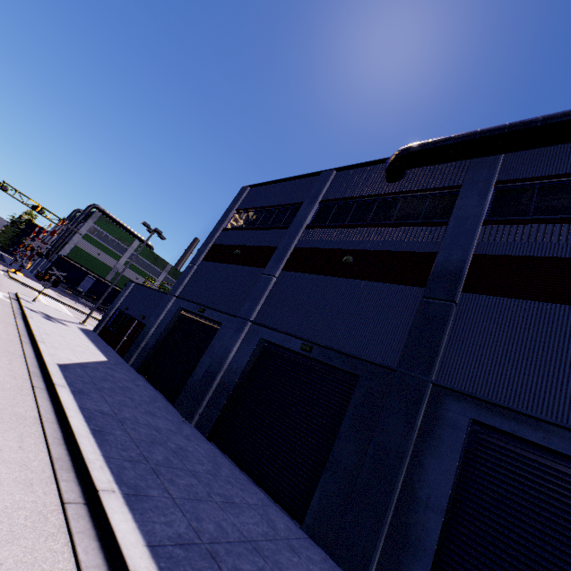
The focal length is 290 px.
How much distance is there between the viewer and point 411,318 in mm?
9279

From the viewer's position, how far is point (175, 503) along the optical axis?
571cm

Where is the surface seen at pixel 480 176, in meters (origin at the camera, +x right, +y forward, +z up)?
(7.23, 10.59, 4.04)

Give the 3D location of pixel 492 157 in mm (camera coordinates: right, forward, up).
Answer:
(7787, 10773, 4818)

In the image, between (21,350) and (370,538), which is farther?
(21,350)

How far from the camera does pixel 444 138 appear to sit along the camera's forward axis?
1115 centimetres

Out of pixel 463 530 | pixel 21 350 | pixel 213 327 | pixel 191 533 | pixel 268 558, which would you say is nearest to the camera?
pixel 191 533

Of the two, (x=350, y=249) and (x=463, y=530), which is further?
(x=350, y=249)

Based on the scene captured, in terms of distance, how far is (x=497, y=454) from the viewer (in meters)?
6.68

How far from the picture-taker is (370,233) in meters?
12.4

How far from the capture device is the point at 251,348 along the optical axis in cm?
1259

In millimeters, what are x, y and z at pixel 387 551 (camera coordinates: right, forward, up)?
(2343, 6556, -6098)

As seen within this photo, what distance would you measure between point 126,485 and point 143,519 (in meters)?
0.94

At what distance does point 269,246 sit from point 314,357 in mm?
7788

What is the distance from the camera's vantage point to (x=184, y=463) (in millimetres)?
7740

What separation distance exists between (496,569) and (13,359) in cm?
1395

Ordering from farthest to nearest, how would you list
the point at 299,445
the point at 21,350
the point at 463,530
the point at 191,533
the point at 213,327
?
the point at 213,327 → the point at 21,350 → the point at 299,445 → the point at 463,530 → the point at 191,533

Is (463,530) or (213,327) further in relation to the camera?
(213,327)

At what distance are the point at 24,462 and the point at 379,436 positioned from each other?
25.2 feet

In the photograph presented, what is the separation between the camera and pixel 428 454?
280 inches

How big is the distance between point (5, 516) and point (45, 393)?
5062mm

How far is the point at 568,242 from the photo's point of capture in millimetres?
7982

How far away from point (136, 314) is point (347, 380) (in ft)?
56.9
